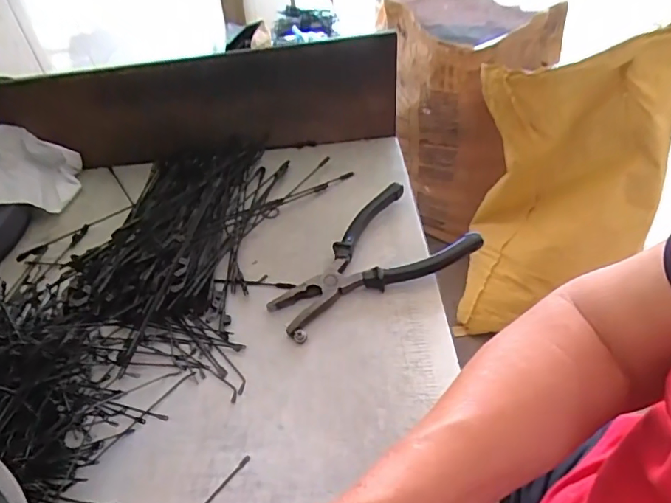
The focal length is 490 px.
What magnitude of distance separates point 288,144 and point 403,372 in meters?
0.302

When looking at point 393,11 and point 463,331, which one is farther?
point 463,331

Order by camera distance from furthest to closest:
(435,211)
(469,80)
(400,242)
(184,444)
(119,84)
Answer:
(435,211) > (469,80) > (119,84) > (400,242) > (184,444)

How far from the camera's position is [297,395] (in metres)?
0.341

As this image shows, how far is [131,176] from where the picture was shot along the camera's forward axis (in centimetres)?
52.9

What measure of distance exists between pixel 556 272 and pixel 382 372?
2.834 ft

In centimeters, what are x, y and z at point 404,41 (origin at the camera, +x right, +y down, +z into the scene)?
(15.2, -46.3, 108.8)

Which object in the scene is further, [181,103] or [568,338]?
[181,103]

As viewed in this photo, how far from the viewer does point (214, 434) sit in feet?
1.067

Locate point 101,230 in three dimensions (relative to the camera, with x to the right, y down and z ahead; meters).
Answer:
(-0.234, -0.021, 0.469)

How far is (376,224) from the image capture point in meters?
0.454

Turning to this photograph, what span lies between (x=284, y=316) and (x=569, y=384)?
204 millimetres

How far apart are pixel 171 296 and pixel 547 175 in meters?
0.892

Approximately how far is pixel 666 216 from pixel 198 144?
1.681 meters

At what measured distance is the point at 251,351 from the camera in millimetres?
368

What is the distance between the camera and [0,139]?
49.5 cm

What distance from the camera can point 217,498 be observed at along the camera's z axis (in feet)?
0.965

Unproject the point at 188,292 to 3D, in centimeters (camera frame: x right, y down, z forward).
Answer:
(-12.0, 3.4, 38.8)

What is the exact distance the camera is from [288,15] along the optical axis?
5.973 ft

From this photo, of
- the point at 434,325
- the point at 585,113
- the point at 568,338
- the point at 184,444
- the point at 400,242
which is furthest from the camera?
the point at 585,113

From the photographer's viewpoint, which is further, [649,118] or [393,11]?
[393,11]

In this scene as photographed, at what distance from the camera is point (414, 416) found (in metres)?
0.329

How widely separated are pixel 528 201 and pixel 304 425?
0.963 meters
